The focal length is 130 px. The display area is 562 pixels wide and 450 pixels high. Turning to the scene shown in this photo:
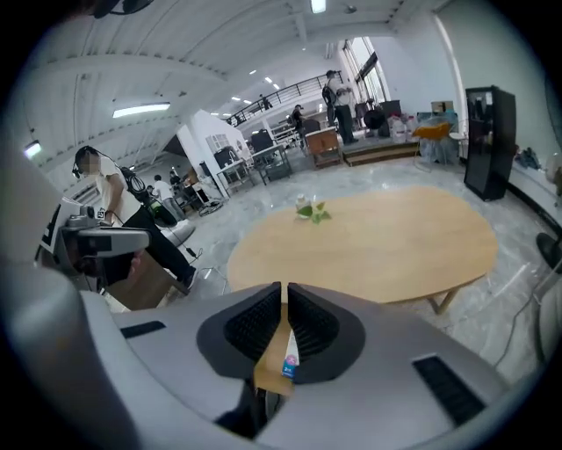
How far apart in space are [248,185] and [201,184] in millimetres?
1415

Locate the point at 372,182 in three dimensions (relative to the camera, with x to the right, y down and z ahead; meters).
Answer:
(1.205, -0.492, 1.557)

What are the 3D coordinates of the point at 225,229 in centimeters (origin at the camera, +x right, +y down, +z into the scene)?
(-91.1, 17.1, 197.1)

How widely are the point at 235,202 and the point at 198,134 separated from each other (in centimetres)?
249.6

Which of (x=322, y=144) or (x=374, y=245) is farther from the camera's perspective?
(x=322, y=144)

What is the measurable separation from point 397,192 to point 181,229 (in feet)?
10.308

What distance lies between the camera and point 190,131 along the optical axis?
9.868ft

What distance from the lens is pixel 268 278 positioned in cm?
38.0

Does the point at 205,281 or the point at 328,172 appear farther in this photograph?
the point at 328,172

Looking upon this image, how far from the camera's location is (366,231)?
383 mm

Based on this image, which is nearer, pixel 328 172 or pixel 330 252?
pixel 330 252

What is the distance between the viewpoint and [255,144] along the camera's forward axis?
3.440 meters

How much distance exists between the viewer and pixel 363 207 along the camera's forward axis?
479 mm

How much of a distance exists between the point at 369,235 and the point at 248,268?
414 mm

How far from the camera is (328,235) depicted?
0.439 meters

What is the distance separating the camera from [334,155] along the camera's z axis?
2.705 metres

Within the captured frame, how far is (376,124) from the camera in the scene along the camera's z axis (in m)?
2.390
